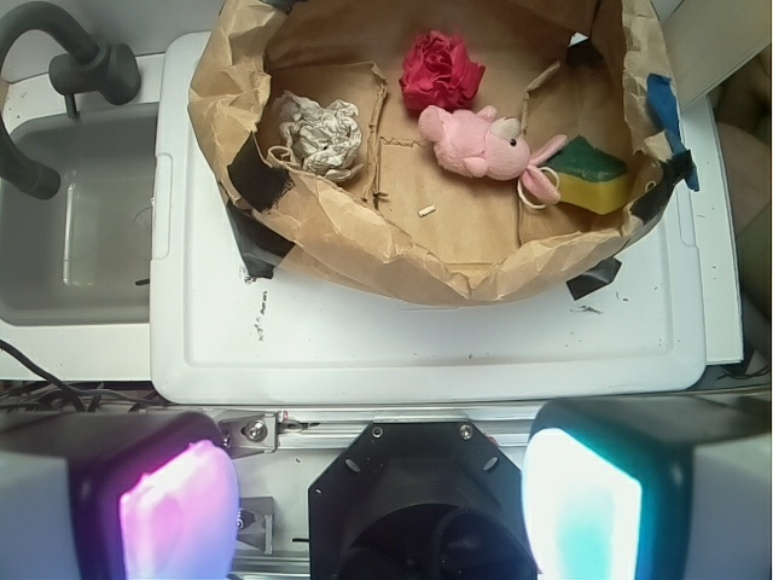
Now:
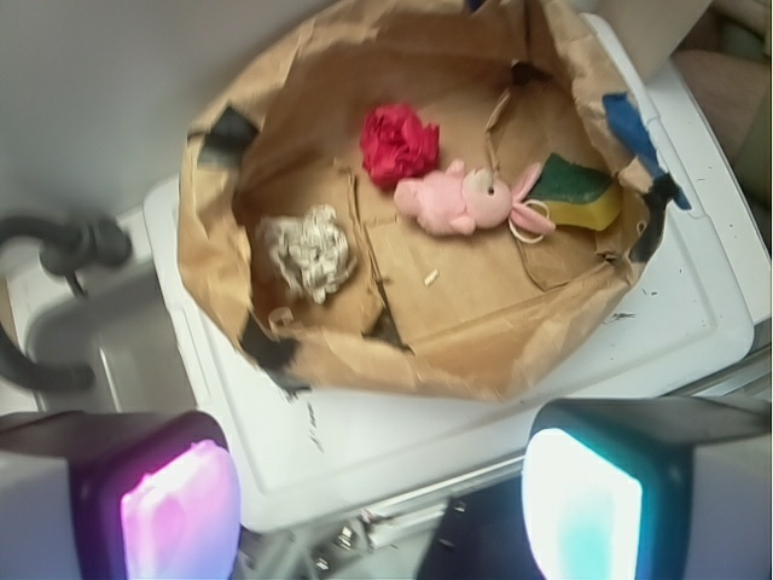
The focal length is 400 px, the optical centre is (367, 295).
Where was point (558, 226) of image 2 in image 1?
[561, 202]
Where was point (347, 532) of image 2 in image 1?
[259, 425]
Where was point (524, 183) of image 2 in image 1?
[545, 149]
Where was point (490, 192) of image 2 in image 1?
[512, 144]
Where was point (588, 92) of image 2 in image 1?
[638, 66]
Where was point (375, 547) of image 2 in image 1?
[278, 449]
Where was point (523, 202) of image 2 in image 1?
[538, 167]
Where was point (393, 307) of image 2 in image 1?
hidden
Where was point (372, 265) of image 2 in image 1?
[375, 178]
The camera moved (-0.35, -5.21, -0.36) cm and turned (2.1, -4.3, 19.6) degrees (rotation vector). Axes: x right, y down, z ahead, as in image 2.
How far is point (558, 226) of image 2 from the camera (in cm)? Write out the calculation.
Match in image 1: (561, 202)
Lens distortion: small
Corrected for the turn = (561, 202) rotated by (-2.1, 4.3, -19.6) degrees = (555, 148)
Shift in y = 148 - 226 = -78 px
Pixels from centre = 148 - 295 = -147 px
Depth = (focal length · move down - pixels from centre · move ahead) / shift = (400 · (-5.21) - (-147) · (-0.36)) / (-78) = (-2084 - 52.92) / (-78) = -2136.92 / (-78) = 27.4 cm
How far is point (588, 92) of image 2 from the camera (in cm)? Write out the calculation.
Match in image 1: (638, 66)
Lens distortion: too large to triangulate
Depth by eye ≈ 18.7 cm
